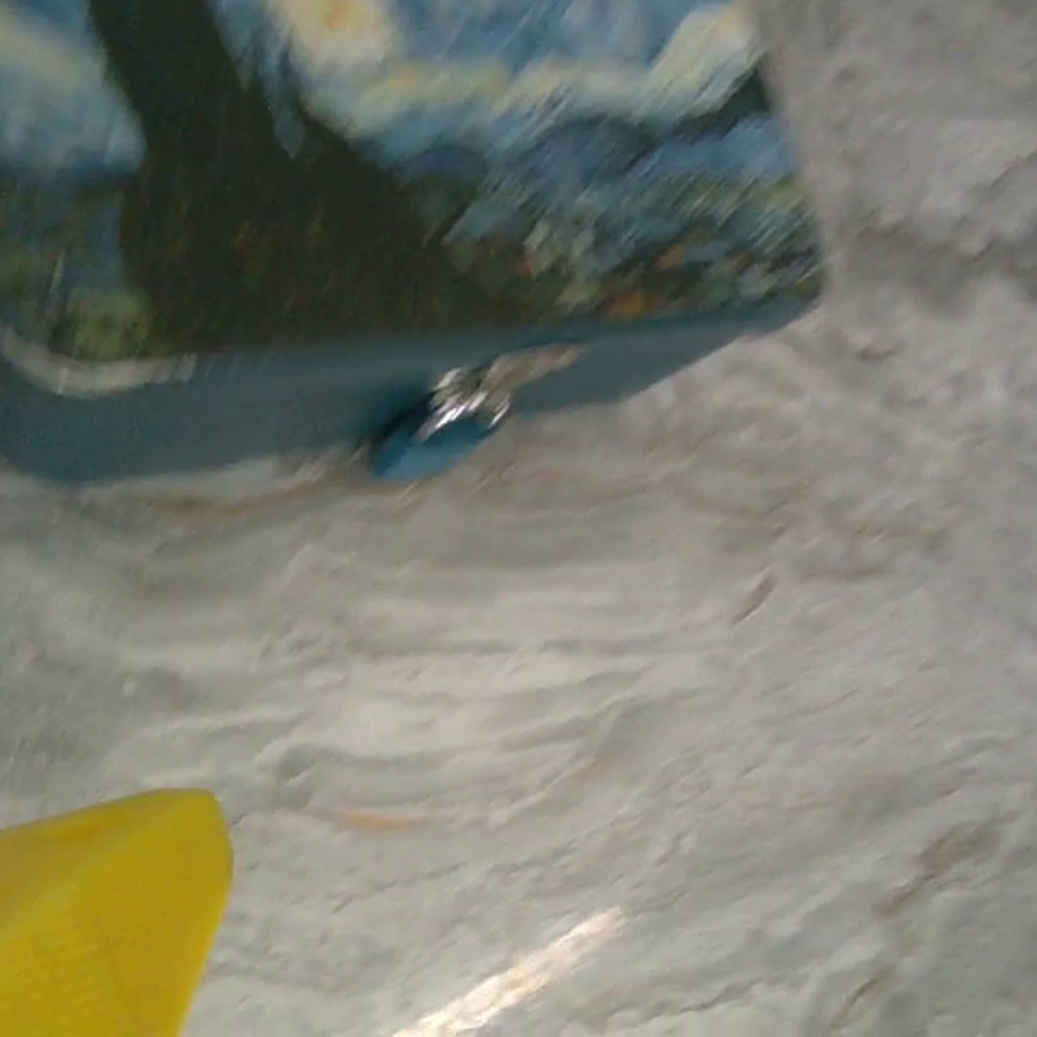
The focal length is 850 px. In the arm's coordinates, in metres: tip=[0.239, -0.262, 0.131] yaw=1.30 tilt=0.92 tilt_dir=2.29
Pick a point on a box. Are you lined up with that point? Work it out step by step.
Box: pixel (361, 195)
Where the gripper would land, going straight down: (325, 801)
Offset right in the image ≈ -0.026 m (as if seen from straight overhead; perspective puts the point's pixel right of the landing spot)
Offset up in the image ≈ 0.099 m
Image right, in the arm's axes = (cos(yaw), sin(yaw)) = (cos(1.30), sin(1.30)) = (0.267, 0.964)
Image up, in the arm's axes = (-sin(yaw), cos(yaw)) = (-0.964, 0.267)
Move = offset right × image right + offset up × image up = -0.026 × (0.267, 0.964) + 0.099 × (-0.964, 0.267) = (-0.102, 0.001) m
Goal = tip + move = (0.239, -0.262) + (-0.102, 0.001) = (0.137, -0.261) m
Distance to move = √((-0.102)² + 0.001²) = 0.102 m
Lined up (within 0.02 m)? 0.102 ≥ 0.02, so no
